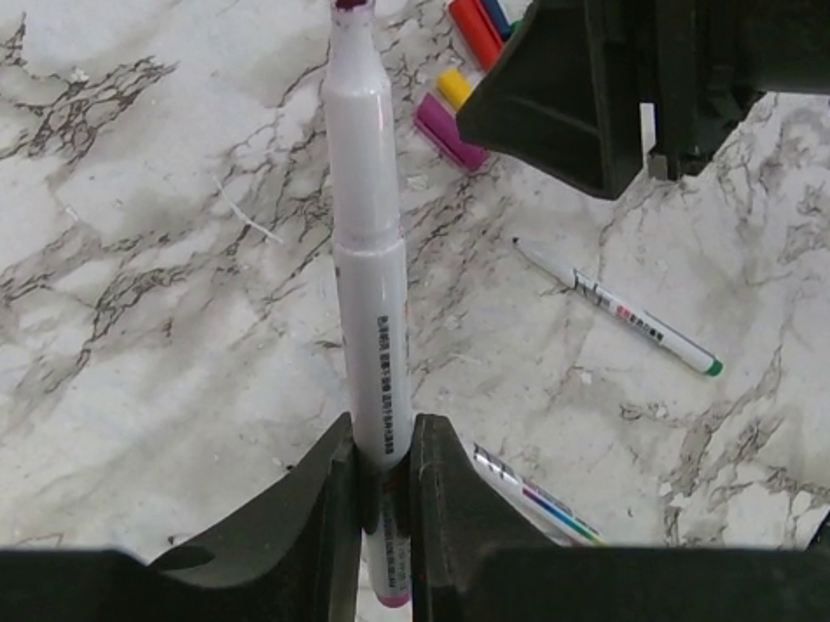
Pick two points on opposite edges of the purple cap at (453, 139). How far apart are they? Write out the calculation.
Actual size ≈ 4.0 cm
Endpoints: (420, 106), (481, 167)
Apparent size = sqrt((481 - 420)^2 + (167 - 106)^2) = 86 px
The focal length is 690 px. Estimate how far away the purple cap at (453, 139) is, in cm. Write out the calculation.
Distance from the camera = focal length * actual size / apparent size = 690 * 4.0 / 86 = 32.1 cm
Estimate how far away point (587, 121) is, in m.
0.216
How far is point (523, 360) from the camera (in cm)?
32.1
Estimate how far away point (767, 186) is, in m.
0.408
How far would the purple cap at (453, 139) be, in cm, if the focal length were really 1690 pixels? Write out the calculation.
Distance from the camera = focal length * actual size / apparent size = 1690 * 4.0 / 86 = 78.6 cm
